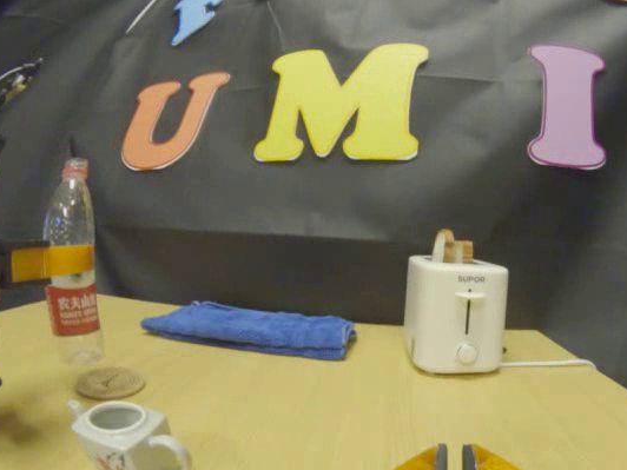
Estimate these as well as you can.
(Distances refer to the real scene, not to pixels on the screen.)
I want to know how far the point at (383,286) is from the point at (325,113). 45.2 centimeters
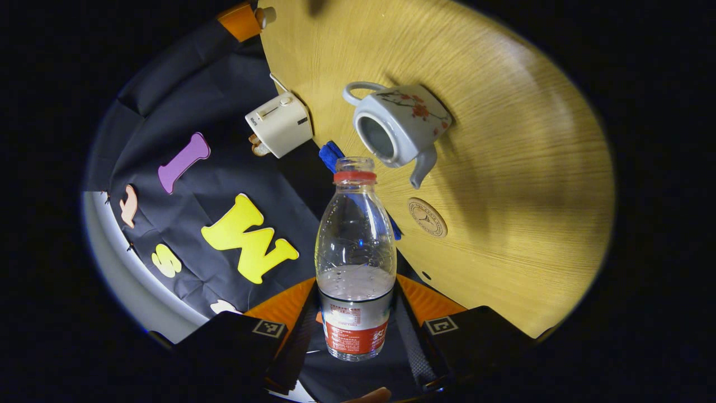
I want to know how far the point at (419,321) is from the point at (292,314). 7.0 centimeters
